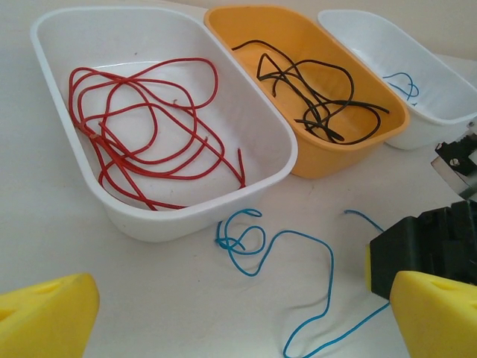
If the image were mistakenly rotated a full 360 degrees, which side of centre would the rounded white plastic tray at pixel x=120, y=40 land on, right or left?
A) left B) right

A

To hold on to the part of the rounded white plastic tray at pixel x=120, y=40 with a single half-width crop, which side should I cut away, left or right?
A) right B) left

A

